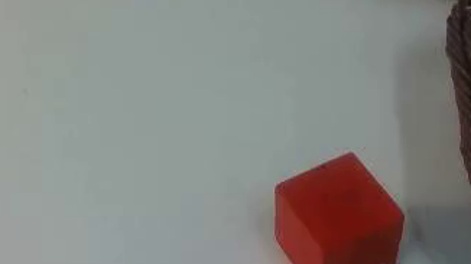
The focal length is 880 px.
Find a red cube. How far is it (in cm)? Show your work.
Pixel: (335, 218)
Endpoints: (284, 251), (390, 199)
Apparent size = sqrt((390 - 284)^2 + (251 - 199)^2) = 118 px
Actual size ≈ 6.6 cm
Depth = focal length * actual size / apparent size = 880 * 6.6 / 118 = 49.2 cm
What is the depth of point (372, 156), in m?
0.538
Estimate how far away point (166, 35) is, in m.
0.624
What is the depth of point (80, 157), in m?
0.551
